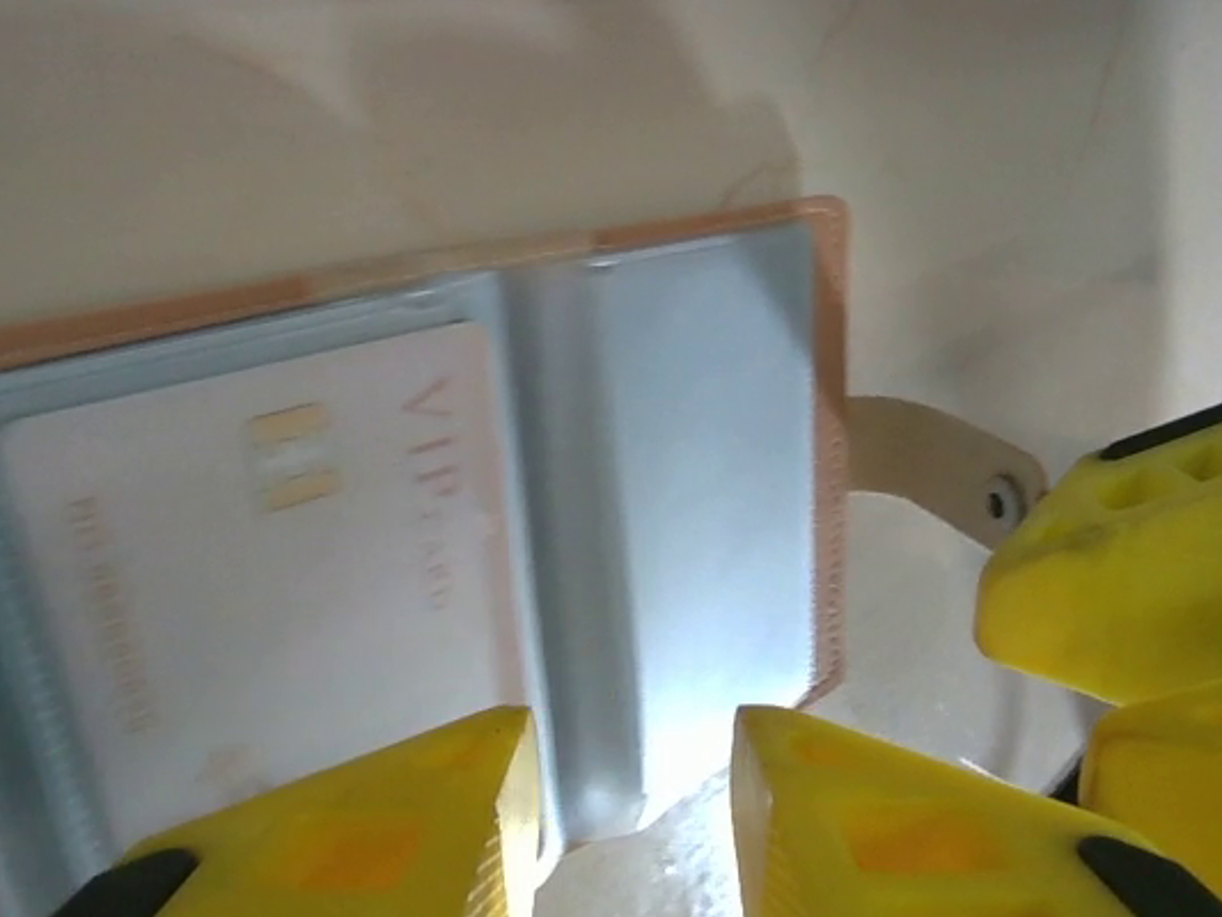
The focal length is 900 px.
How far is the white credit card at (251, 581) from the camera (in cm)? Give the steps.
Real size ≈ 5.4 cm
Edges: (48, 640), (502, 510)
Apparent size = √((502 − 48)² + (640 − 510)²) = 472 px
Depth = focal length × real size / apparent size = 900 × 5.4 / 472 = 10.3 cm
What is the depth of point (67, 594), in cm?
9.1
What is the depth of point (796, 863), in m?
0.062
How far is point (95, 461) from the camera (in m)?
0.091
